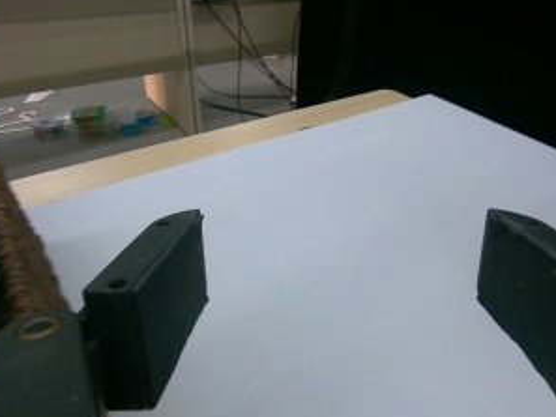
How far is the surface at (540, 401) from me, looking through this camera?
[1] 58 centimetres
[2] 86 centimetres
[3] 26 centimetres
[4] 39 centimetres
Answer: [3] 26 centimetres
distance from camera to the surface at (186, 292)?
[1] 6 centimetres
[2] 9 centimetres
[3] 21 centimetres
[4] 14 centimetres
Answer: [2] 9 centimetres
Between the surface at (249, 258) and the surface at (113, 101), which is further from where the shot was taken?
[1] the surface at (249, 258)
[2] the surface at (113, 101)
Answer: [2] the surface at (113, 101)
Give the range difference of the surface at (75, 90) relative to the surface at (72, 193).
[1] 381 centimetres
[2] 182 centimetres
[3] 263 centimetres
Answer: [2] 182 centimetres
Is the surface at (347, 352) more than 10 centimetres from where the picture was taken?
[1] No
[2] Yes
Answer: [2] Yes
